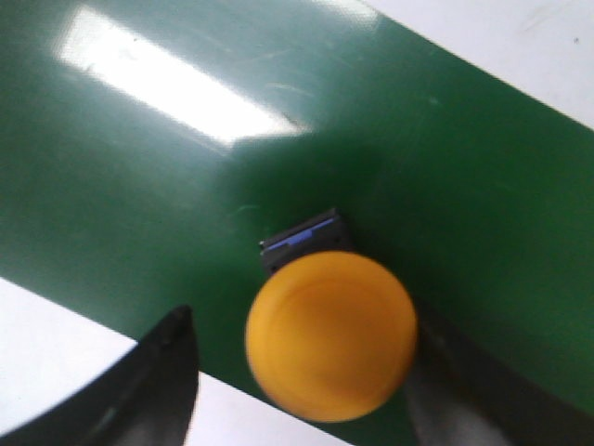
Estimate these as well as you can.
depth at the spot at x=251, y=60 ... 6.3 inches
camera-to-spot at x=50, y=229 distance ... 6.7 inches
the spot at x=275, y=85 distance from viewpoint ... 6.4 inches
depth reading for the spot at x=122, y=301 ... 6.8 inches
